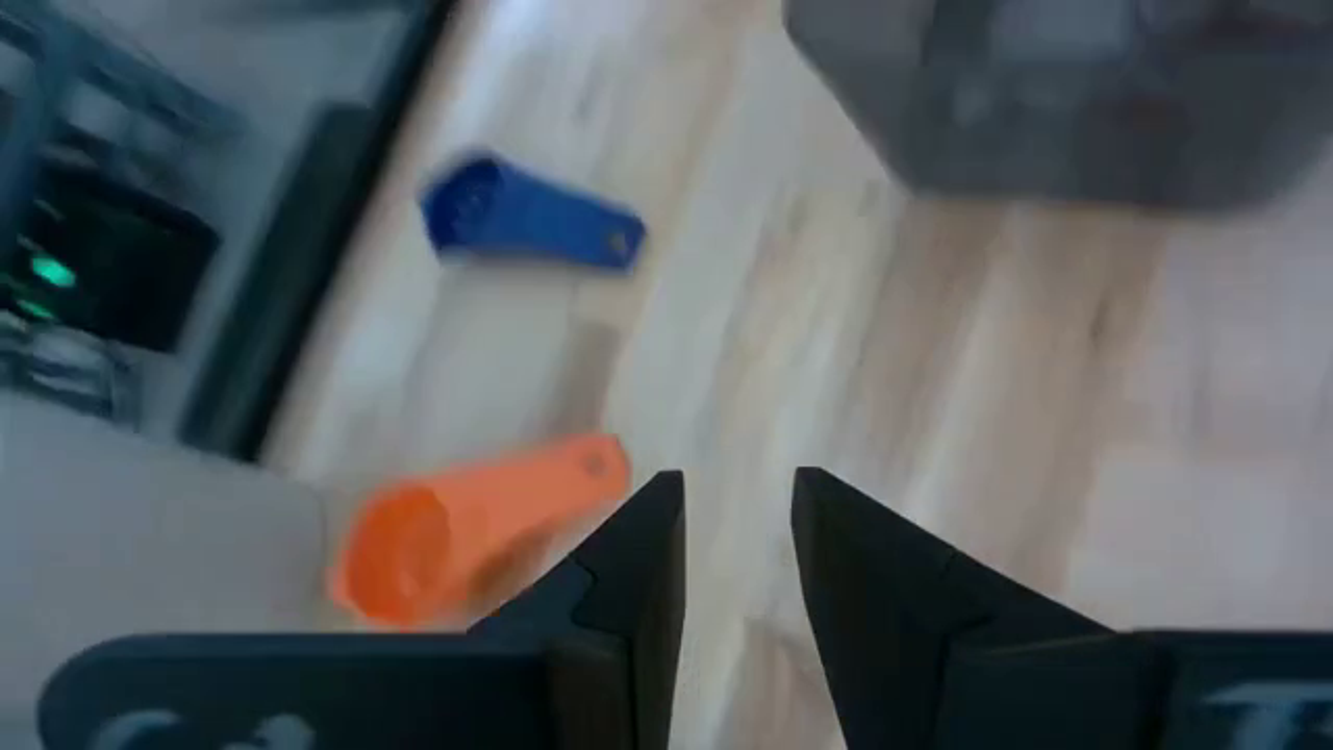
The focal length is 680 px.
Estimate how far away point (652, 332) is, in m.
0.280
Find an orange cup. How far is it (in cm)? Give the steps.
Position in the image: (450, 523)
Edges: (331, 588), (628, 461)
Size in the image = sqrt((628 - 331)**2 + (588 - 461)**2) = 323 px
True size ~ 13.9 cm
Depth = focal length * true size / size in the image = 680 * 13.9 / 323 = 29.3 cm
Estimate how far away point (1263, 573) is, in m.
0.167
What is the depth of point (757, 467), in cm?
24.1
